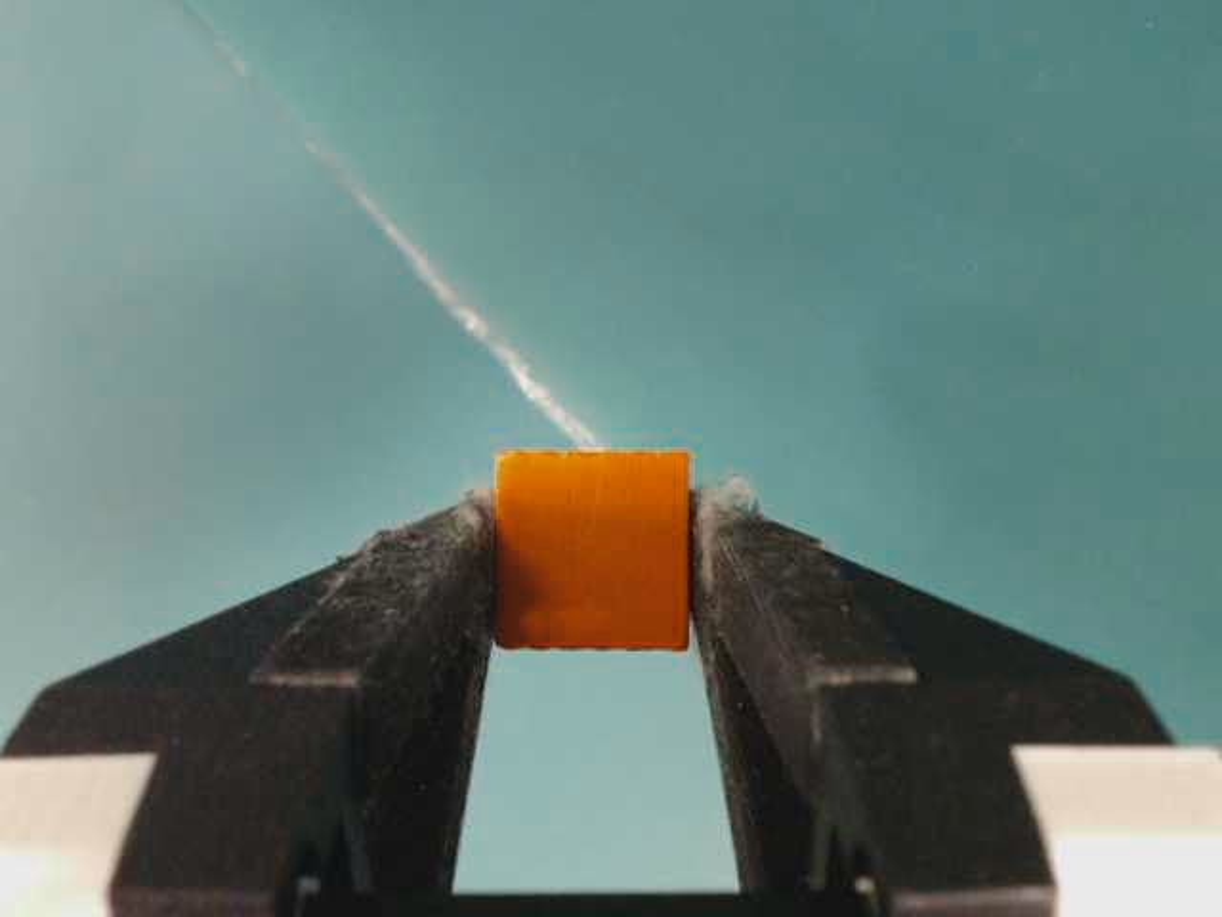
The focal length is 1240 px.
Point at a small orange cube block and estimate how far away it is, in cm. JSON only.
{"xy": [592, 524], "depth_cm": 14.1}
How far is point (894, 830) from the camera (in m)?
0.077
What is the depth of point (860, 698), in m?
0.087
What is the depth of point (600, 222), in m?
0.326
